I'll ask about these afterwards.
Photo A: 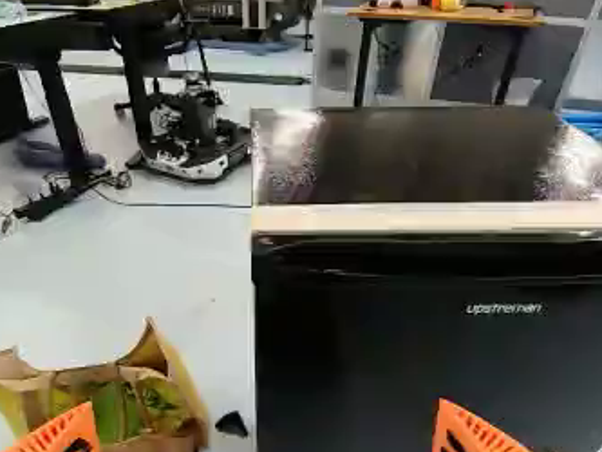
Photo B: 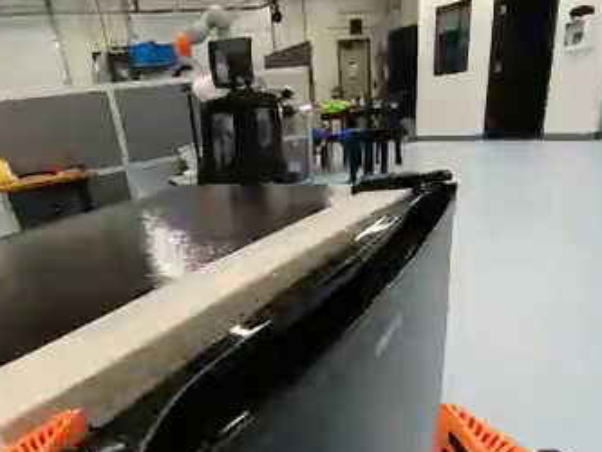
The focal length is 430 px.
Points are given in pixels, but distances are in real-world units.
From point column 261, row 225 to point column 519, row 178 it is 459.3 cm.
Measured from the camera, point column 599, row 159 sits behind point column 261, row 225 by 446.8 cm.
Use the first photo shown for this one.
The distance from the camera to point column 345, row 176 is 50.2 cm.
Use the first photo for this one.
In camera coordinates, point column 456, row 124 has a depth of 66.5 cm.
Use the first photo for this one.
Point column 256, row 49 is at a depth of 550.9 cm.
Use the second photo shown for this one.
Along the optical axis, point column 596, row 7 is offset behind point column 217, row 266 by 553.9 cm.
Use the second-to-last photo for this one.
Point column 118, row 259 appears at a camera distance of 172.6 cm.
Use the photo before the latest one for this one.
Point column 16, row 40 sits 155.2 cm from the camera.
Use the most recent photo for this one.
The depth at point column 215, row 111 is 192.3 cm.
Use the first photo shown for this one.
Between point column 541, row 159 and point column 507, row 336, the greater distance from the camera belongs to point column 541, row 159.
